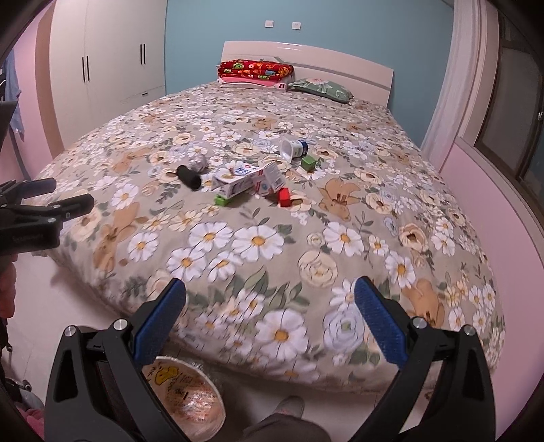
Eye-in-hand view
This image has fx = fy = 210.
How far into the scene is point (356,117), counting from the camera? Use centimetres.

116 centimetres

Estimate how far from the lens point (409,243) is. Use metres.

0.39 metres

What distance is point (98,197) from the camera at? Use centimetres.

39 centimetres

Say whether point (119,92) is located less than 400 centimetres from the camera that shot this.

Yes

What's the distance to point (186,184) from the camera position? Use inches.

18 inches

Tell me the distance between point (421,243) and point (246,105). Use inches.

42 inches

